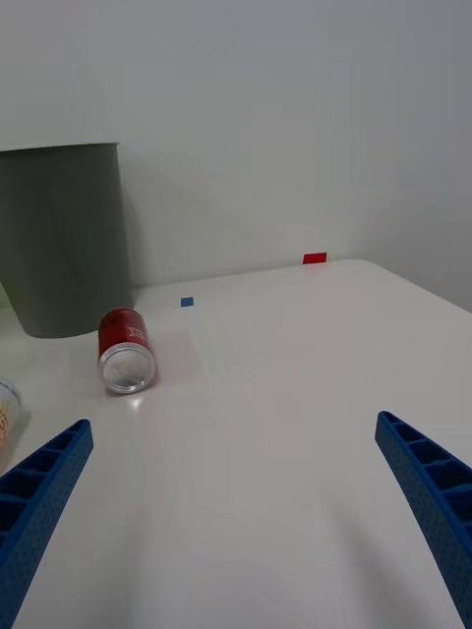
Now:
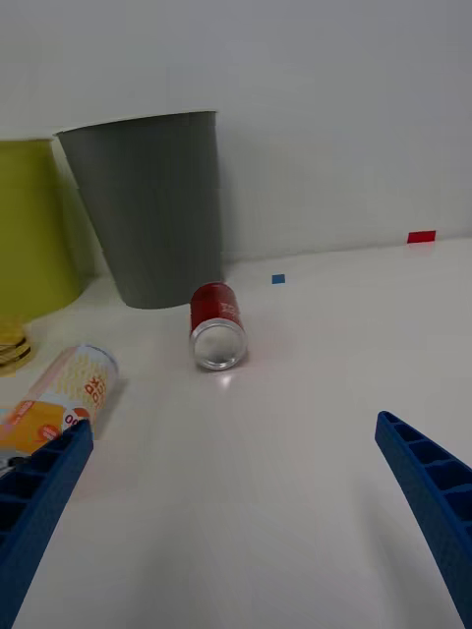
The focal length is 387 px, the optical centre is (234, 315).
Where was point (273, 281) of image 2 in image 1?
[182, 304]
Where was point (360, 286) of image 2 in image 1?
[262, 305]
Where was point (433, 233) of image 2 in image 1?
[324, 255]
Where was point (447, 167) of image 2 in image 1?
[331, 198]
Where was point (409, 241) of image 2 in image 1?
[304, 262]
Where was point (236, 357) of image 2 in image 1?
[146, 379]
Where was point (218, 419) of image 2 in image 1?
[129, 441]
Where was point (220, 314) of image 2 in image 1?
[128, 338]
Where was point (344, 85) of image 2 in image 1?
[238, 124]
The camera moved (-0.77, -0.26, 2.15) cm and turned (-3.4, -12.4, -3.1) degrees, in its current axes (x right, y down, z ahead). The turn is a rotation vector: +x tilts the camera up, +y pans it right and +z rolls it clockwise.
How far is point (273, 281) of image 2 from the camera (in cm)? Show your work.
In image 1: (182, 304)
Lens distortion: small
Corrected for the turn = (182, 304) rotated by (3.4, 12.4, 3.1) degrees = (267, 280)
Parallax in x = 267 − 273 = -6 px, too small to triangulate
Depth ≈ 55.7 cm
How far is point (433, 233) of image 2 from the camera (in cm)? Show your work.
In image 1: (324, 255)
Lens distortion: small
Corrected for the turn = (324, 255) rotated by (3.4, 12.4, 3.1) degrees = (424, 233)
Parallax in x = 424 − 433 = -9 px, too small to triangulate
Depth ≈ 63.2 cm
